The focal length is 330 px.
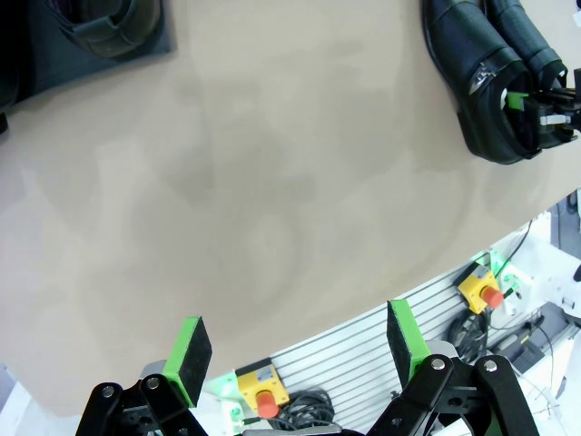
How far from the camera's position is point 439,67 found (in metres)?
0.352

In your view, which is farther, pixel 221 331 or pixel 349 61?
pixel 221 331

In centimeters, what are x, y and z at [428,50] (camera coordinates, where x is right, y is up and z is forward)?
(16.9, 21.6, 34.8)

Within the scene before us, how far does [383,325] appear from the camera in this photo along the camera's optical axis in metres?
0.635

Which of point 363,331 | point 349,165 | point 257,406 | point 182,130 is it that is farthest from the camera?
point 363,331

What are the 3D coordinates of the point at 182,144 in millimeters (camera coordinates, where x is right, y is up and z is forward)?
(-115, 82, 321)

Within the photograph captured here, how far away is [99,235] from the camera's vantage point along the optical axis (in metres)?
0.326

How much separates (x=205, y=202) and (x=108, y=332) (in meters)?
0.217

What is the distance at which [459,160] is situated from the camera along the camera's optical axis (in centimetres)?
40.4

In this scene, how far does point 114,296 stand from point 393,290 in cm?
36.6

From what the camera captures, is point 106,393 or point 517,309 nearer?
point 106,393

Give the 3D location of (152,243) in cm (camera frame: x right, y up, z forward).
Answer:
(-15.5, -2.2, 34.4)

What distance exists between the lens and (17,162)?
27.6cm

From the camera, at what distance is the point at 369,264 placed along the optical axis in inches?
16.40

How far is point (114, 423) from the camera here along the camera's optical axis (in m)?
0.078

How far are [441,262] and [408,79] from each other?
10.26 inches

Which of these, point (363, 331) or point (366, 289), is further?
point (363, 331)

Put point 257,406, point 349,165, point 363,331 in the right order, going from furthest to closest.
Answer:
1. point 363,331
2. point 257,406
3. point 349,165

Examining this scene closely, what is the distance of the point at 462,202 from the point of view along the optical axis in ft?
1.391

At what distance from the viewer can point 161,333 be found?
0.377 meters

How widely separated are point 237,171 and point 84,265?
0.212 m

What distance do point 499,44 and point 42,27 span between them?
473 mm

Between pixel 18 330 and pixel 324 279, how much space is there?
43.7cm
